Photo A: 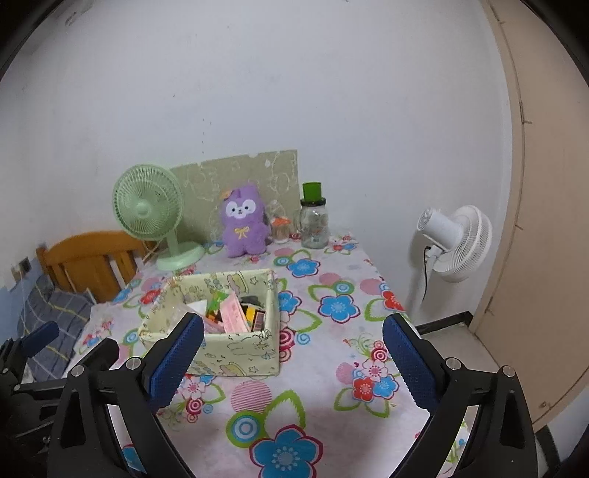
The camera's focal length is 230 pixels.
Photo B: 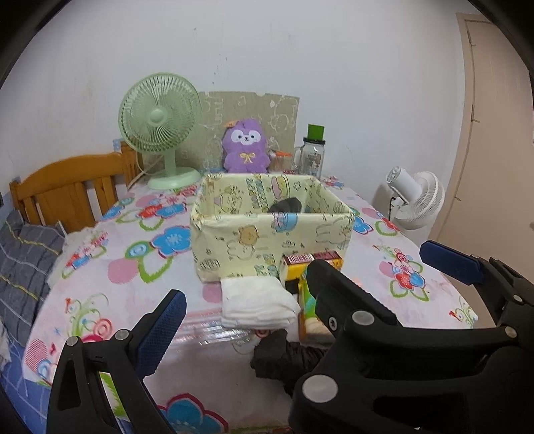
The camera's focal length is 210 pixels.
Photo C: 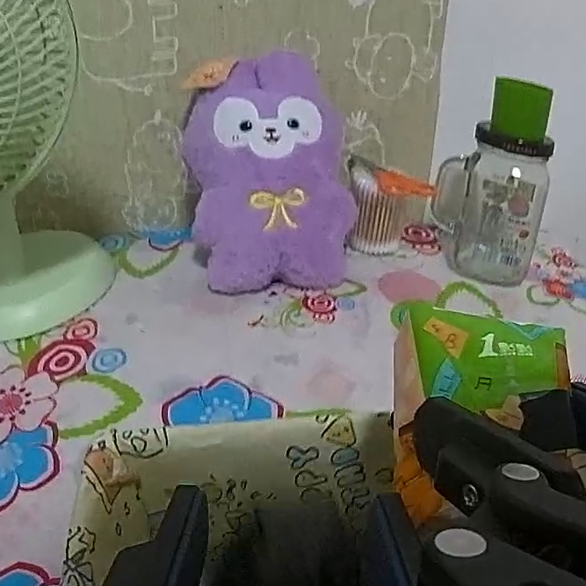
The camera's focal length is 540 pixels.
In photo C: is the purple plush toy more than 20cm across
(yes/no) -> no
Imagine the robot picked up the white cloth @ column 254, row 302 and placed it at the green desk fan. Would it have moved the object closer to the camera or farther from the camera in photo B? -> farther
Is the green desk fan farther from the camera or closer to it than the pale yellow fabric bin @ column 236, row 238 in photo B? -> farther
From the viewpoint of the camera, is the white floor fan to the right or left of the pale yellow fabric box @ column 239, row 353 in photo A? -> right
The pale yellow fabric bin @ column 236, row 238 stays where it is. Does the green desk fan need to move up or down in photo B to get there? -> down
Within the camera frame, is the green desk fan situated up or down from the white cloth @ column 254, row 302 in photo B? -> up
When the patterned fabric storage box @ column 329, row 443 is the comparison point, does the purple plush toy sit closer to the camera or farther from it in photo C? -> farther
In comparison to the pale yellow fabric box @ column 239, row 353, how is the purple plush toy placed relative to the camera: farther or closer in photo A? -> farther
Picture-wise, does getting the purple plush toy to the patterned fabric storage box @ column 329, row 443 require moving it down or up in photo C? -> down
